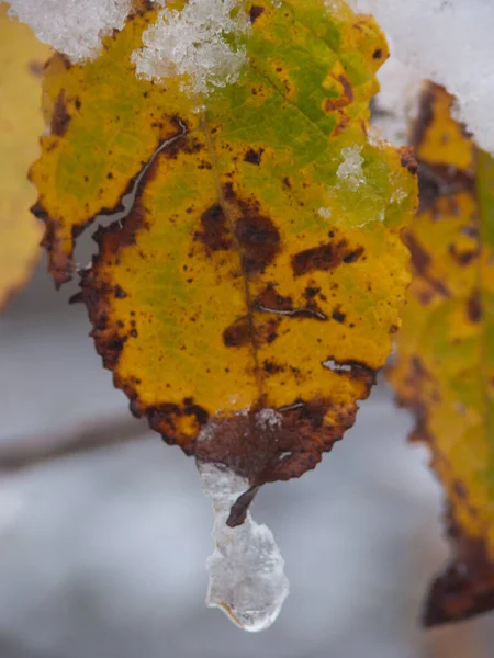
The camera is separated from point column 482, row 10 by 11 centimeters.
The depth of the ice crystal @ column 242, row 547 is 11 centimeters.
Along the camera's viewing axis, point column 367, row 180 is 9 centimeters out.
Point column 272, row 16 lies at roughly 9 centimeters from the camera.
The range from the camera to point column 18, row 11 is 10 centimeters.
The distance from point column 272, row 16 to the ice crystal @ column 242, row 547 is 6 centimeters.
distance from point column 18, row 11 to point column 367, row 180 is roughly 4 centimeters
